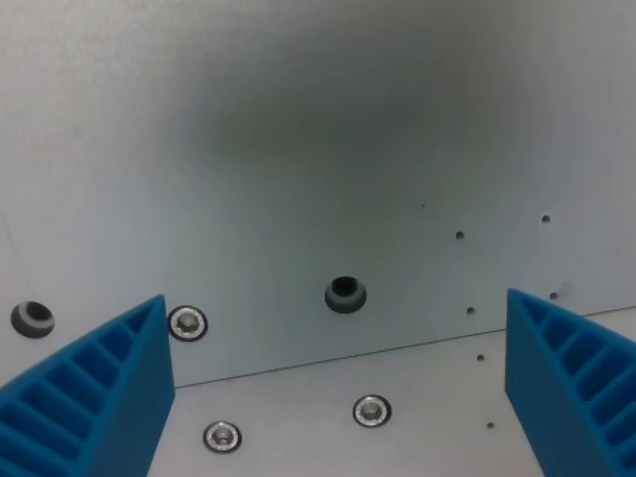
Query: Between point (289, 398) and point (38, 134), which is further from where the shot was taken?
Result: point (289, 398)
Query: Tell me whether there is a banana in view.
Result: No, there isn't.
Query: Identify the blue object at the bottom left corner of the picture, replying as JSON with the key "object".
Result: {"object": "ribbed gripper finger"}
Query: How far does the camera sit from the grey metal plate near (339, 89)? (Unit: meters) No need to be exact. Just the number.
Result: 0.26
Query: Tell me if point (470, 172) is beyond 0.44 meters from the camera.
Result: no
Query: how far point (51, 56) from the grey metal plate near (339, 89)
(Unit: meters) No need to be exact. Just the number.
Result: 0.09
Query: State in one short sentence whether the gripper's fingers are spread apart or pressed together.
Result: The fingers are spread apart.
